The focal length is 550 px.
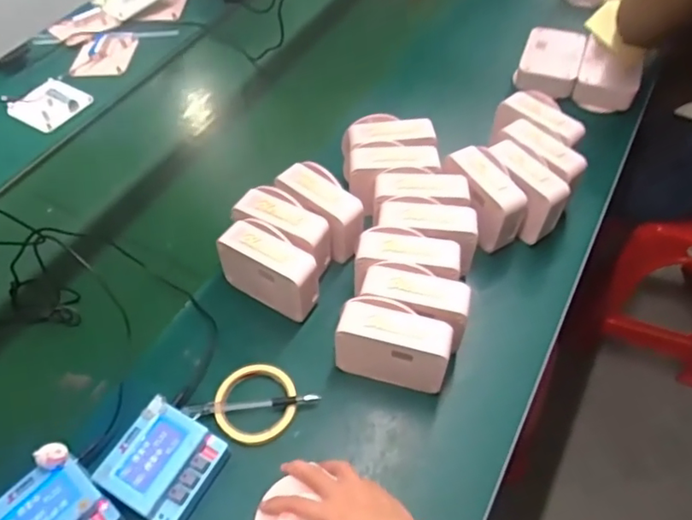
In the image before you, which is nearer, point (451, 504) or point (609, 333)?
point (451, 504)

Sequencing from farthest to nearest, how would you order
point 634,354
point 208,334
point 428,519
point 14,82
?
point 634,354
point 14,82
point 208,334
point 428,519

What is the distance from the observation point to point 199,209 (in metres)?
0.898

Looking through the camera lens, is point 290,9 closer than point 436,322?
No

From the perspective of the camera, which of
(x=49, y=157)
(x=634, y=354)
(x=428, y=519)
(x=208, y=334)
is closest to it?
(x=428, y=519)

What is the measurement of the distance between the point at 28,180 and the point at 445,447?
0.751m

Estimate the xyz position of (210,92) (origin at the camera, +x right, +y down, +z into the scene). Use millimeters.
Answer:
(-253, -312, 1037)

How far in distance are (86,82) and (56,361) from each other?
1.858 feet

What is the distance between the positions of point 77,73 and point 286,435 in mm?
814

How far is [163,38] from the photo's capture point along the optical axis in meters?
1.111

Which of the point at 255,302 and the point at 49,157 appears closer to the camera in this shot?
the point at 255,302

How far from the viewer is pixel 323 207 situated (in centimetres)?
70.1

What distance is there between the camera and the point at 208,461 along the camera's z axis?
1.939ft

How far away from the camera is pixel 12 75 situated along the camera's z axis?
103.2 centimetres

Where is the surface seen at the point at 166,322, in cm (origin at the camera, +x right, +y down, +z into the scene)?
(-23.2, 8.0, 71.6)

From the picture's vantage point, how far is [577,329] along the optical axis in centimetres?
134.4

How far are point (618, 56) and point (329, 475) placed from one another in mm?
812

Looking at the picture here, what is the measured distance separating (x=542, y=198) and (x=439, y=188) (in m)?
0.134

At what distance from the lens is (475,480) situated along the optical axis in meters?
0.598

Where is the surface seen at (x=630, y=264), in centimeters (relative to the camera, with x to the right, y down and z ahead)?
(63.3, 1.0, 123.2)

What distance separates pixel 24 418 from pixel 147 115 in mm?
552

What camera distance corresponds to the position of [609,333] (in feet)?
4.341

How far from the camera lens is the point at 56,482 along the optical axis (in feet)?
1.837
